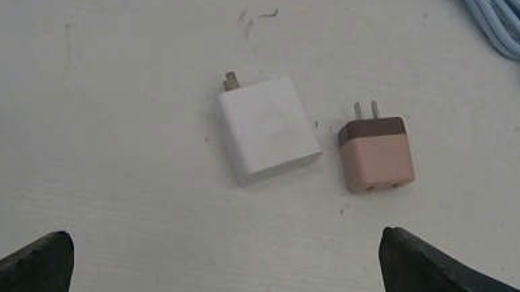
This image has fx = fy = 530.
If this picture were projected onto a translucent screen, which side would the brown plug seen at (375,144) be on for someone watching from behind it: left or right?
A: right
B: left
B
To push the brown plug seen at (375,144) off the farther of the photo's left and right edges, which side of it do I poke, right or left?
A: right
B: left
A
